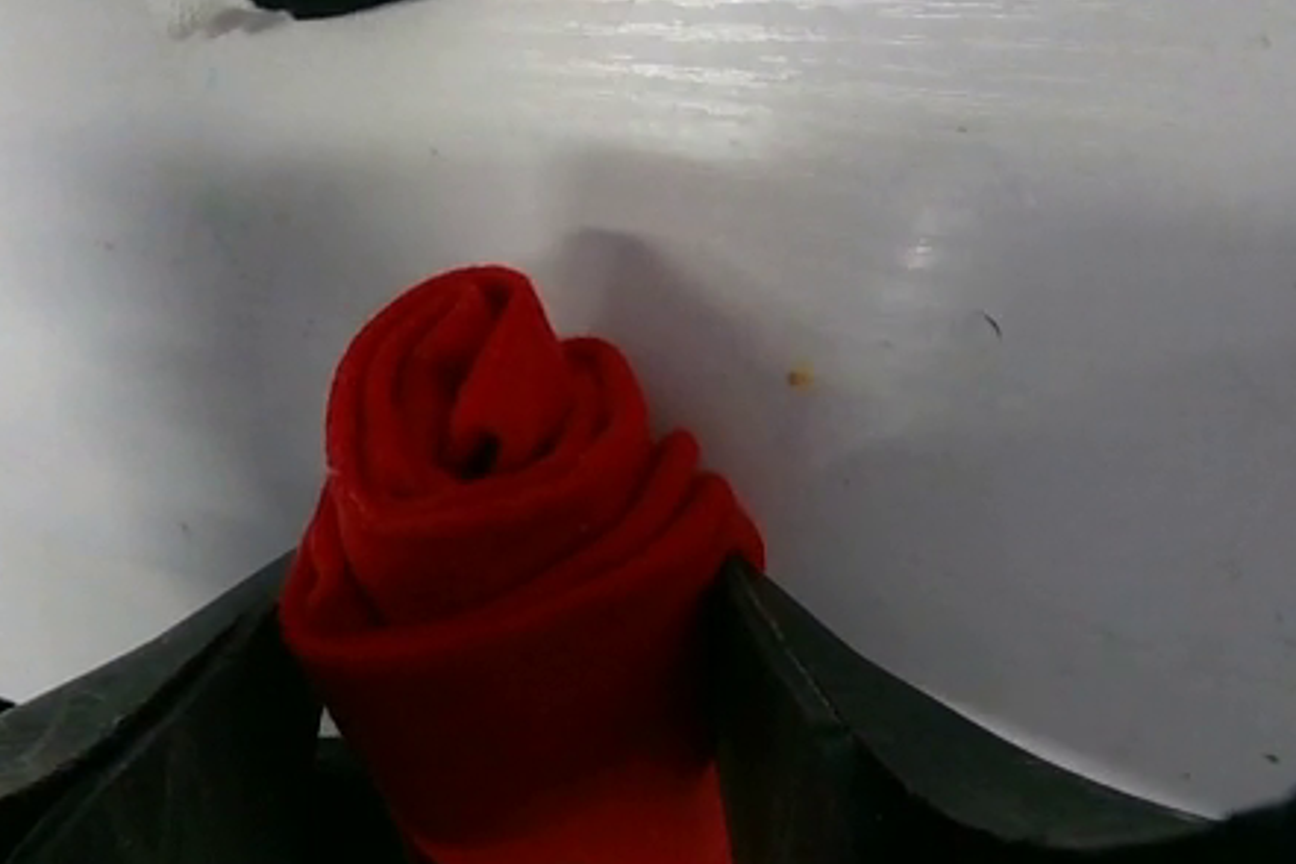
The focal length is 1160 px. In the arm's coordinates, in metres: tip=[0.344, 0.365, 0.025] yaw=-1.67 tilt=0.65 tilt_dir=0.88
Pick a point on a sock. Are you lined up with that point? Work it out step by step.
Sock: pixel (509, 559)
Where the gripper would land if lowered straight down: (576, 525)
Error right in the image ≈ 0.014 m (measured parallel to the ground, though from here the point appears left of the landing spot)
Error up in the image ≈ 0.021 m (measured parallel to the ground, though from here the point appears below the landing spot)
Image right, in the arm's axes = (cos(yaw), sin(yaw)) = (cos(-1.67), sin(-1.67)) = (-0.099, -0.995)
Image up, in the arm's axes = (-sin(yaw), cos(yaw)) = (0.995, -0.099)
Move = error right × image right + error up × image up = 0.014 × (-0.099, -0.995) + 0.021 × (0.995, -0.099) = (0.020, -0.016) m
New position = tip + move = (0.344, 0.365) + (0.020, -0.016) = (0.364, 0.349) m
Length of the move = √(0.020² + (-0.016)²) = 0.026 m
Lined up (within 0.02 m)? 0.026 ≥ 0.02, so no
